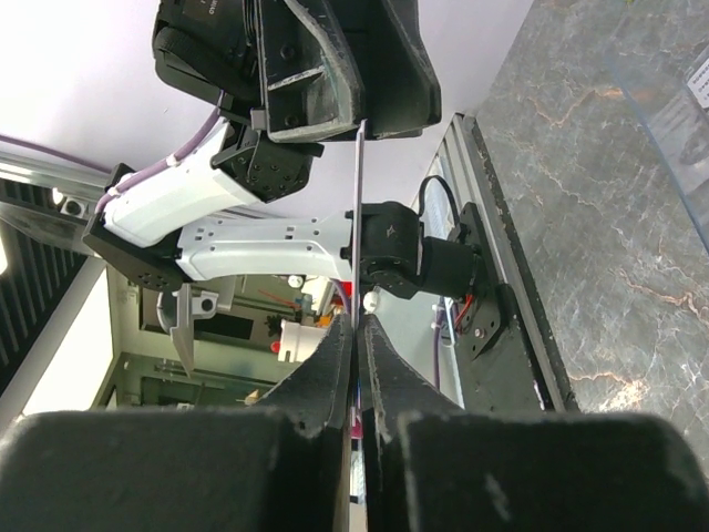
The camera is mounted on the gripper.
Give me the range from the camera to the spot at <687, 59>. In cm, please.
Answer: The spot at <687, 59> has a depth from the camera of 30.8 cm.
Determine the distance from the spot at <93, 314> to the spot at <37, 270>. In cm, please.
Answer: Measured in 3D, the distance from the spot at <93, 314> to the spot at <37, 270> is 56.1 cm.
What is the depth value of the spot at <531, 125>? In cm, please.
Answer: Relative to the camera, the spot at <531, 125> sits at a depth of 50.0 cm.
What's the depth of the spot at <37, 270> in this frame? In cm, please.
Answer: The distance between the lens and the spot at <37, 270> is 382.3 cm.
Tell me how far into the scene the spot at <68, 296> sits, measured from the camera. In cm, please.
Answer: The spot at <68, 296> has a depth from the camera of 410.6 cm.
